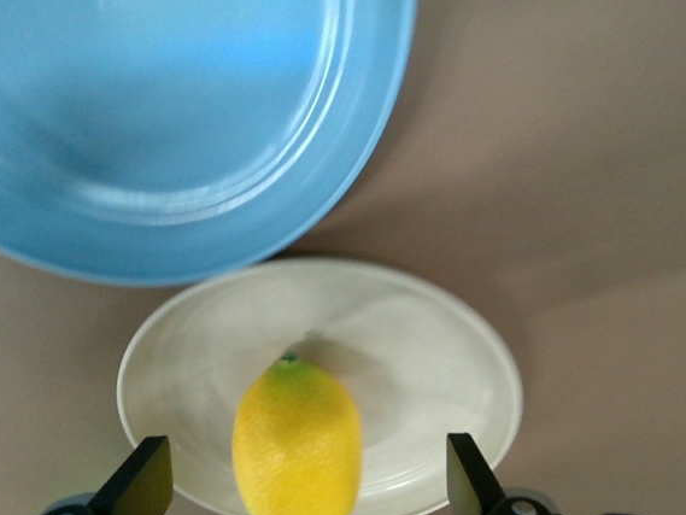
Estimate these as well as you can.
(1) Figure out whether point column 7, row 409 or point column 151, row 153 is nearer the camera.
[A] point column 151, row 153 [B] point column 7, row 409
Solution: A
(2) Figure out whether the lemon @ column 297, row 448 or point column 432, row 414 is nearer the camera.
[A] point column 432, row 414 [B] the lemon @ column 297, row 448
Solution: B
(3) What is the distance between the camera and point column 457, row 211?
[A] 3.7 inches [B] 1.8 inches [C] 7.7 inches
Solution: C
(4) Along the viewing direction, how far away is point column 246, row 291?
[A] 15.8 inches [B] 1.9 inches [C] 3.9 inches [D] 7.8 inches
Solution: D
